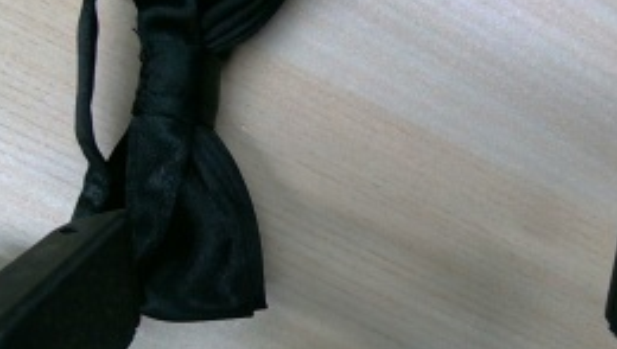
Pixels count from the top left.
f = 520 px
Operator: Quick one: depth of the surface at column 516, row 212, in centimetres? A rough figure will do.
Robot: Roughly 12 cm
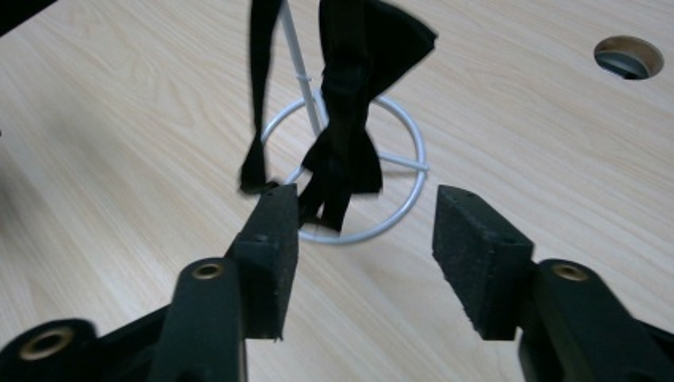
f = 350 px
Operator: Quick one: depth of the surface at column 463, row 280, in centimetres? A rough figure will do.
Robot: Roughly 8 cm
